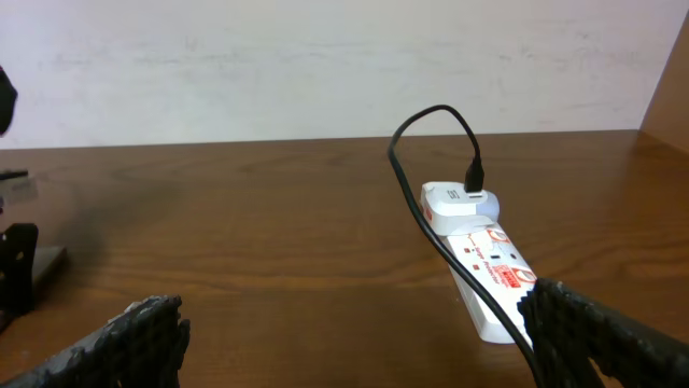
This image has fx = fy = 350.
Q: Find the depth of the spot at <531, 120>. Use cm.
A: 60
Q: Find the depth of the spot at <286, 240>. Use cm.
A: 39
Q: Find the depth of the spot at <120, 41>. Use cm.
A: 53
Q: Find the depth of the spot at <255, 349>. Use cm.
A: 27
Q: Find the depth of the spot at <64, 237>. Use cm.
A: 40
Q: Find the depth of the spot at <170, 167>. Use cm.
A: 54
